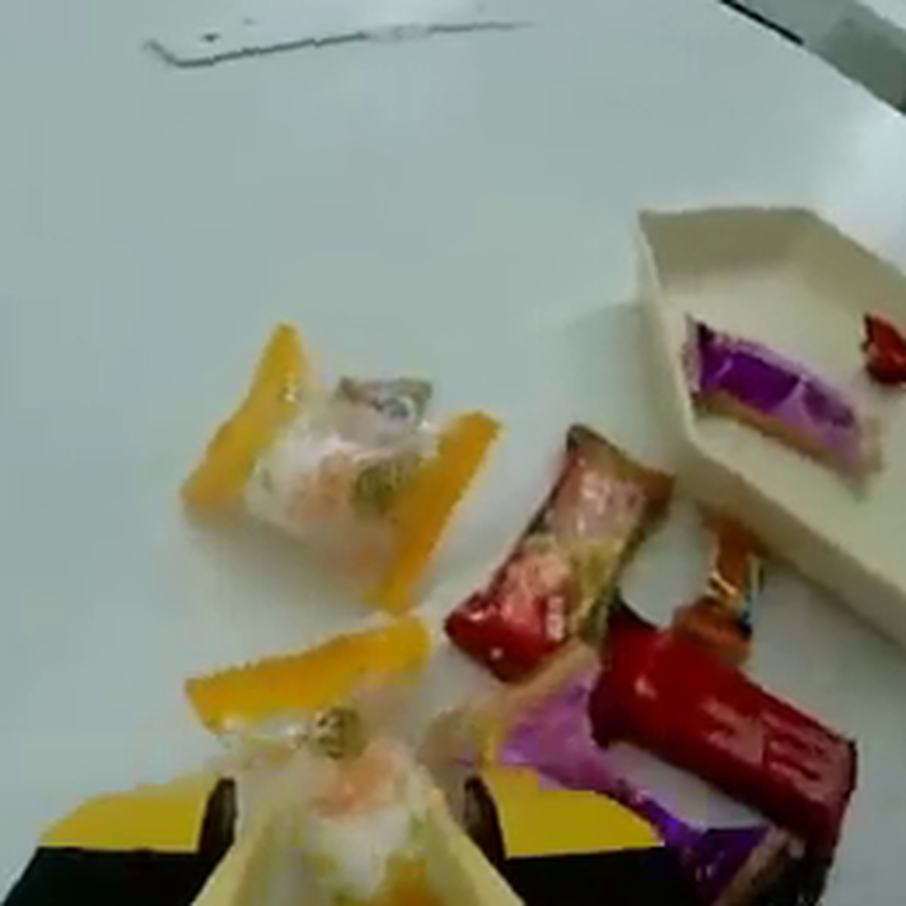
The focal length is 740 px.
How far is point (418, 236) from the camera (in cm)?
27.6
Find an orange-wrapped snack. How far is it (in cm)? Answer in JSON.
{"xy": [351, 463], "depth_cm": 16.3}
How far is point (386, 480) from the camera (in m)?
0.16
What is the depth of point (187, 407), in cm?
21.3
